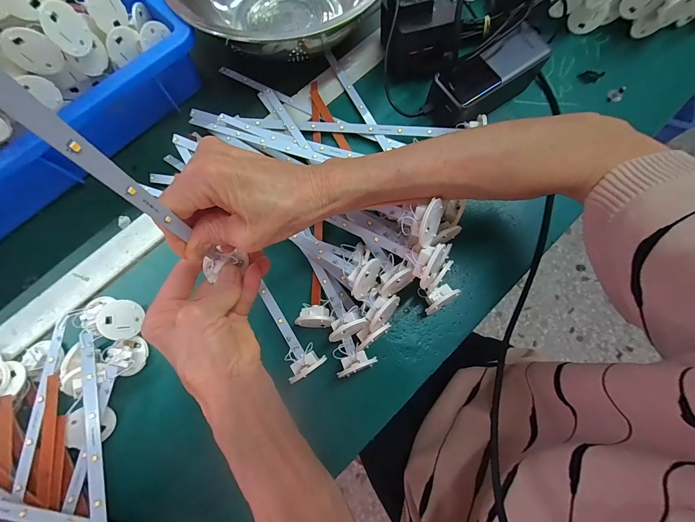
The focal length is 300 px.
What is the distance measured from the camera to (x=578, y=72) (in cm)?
38.1

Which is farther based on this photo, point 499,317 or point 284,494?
point 499,317

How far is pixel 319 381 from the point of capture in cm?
29.1

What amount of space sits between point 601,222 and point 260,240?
0.751 feet

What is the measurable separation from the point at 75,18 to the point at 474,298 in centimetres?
45.7

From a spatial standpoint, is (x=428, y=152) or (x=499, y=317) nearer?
(x=428, y=152)

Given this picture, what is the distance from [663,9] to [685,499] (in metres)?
0.505

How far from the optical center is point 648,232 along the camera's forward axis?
0.176 meters

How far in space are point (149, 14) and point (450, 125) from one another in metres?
0.357

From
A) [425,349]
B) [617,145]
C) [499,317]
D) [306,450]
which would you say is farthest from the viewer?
[499,317]

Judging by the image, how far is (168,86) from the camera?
0.340 meters

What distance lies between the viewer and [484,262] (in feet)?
1.124

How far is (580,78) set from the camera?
38.2 cm

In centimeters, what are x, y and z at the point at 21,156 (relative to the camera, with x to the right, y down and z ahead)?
(-30.4, -9.7, 28.4)

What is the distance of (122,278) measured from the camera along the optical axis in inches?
13.01

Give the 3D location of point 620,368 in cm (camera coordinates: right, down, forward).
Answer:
(17.8, 7.0, 19.8)

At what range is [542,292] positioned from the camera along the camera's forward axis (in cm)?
109.0

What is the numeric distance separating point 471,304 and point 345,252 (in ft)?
0.468

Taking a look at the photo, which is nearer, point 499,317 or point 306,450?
point 306,450

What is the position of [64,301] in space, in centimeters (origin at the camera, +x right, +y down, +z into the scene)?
(-29.5, 4.2, 31.7)

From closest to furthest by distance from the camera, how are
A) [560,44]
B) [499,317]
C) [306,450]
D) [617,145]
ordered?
[617,145], [306,450], [560,44], [499,317]

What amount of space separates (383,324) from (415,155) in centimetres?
15.0

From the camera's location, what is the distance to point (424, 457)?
14.66 inches
